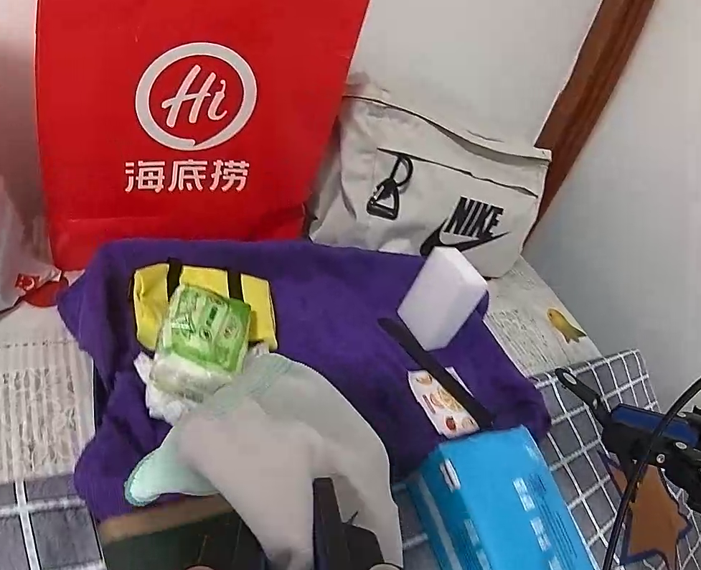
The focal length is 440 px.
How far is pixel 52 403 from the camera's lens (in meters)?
0.233

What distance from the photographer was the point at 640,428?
7.78 inches

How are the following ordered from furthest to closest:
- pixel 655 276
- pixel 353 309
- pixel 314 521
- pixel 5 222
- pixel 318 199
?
1. pixel 655 276
2. pixel 318 199
3. pixel 353 309
4. pixel 5 222
5. pixel 314 521

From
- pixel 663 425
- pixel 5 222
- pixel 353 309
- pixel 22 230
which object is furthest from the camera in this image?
pixel 353 309

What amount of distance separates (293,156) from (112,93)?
0.152m

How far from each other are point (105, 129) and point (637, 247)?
735 mm

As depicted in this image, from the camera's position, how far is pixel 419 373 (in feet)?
1.198

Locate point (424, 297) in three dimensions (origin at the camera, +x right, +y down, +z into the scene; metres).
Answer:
(0.066, 0.010, 0.393)

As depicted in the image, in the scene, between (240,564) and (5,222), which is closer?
(240,564)

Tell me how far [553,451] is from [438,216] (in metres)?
0.253

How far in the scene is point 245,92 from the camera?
29.4cm

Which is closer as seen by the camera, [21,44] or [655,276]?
[21,44]

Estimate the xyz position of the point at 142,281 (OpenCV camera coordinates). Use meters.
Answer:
(-0.143, -0.007, 0.283)

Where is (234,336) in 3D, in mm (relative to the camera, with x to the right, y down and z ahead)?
(-71, 31, 262)

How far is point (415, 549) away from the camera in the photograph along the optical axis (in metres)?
0.249

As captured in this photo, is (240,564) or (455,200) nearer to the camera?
(240,564)

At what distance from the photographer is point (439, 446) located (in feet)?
0.841

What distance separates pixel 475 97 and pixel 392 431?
0.513 metres

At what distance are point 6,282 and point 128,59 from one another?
7.35 inches

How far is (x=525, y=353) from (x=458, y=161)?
219mm

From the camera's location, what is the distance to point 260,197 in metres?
0.362

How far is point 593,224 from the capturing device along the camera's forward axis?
69.1 centimetres

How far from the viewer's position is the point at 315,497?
98 millimetres
